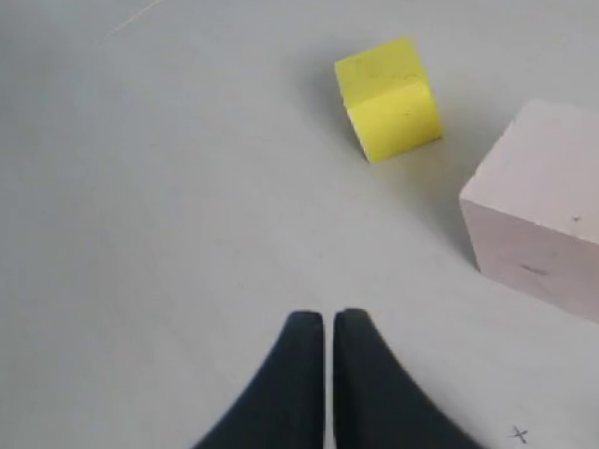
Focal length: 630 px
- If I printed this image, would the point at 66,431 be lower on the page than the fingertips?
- yes
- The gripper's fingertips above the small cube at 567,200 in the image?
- no
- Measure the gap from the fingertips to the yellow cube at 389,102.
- about 34.5 centimetres
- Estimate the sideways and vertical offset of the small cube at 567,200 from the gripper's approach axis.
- right 12.3 centimetres; down 4.3 centimetres
